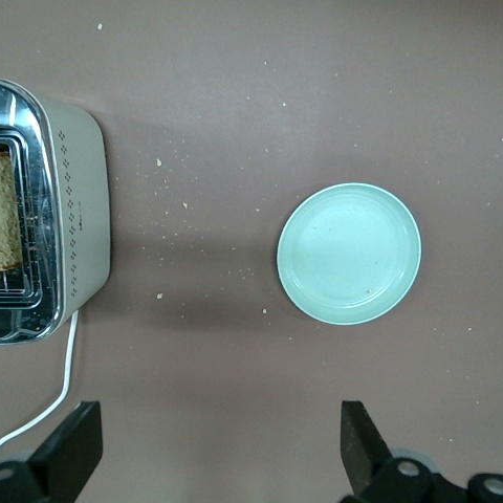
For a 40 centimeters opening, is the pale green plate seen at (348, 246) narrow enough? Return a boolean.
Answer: True
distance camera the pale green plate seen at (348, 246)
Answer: Roughly 570 millimeters.
